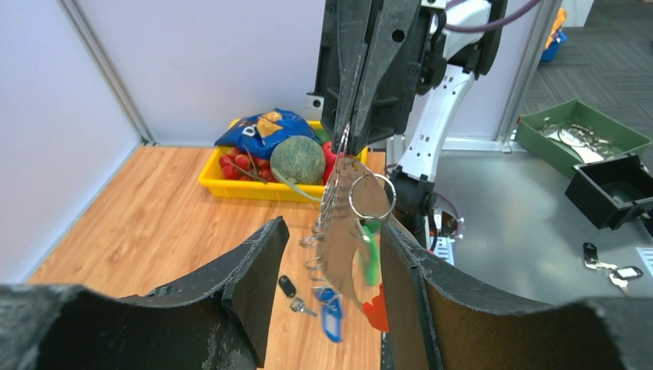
Prompt: What's the distance to the surface at (403,165) from the camera position in centimeters?
Response: 58.8 cm

Prompt: Estimate the distance between the camera and the surface at (133,94). Measure in centimeters.
Response: 91.7 cm

Prompt: Length of the straight line joining the surface at (218,135) and the surface at (373,97) in centimeters?
Response: 88.8 cm

Prompt: The surface at (263,34) — depth in centimeters?
Response: 75.8 cm

